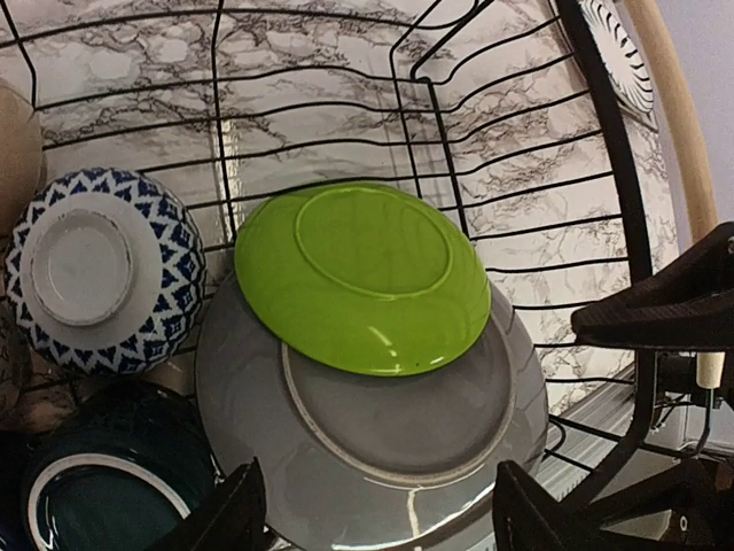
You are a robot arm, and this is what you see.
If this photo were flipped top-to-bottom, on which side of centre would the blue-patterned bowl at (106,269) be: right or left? left
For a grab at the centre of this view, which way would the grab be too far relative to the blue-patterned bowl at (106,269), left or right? right
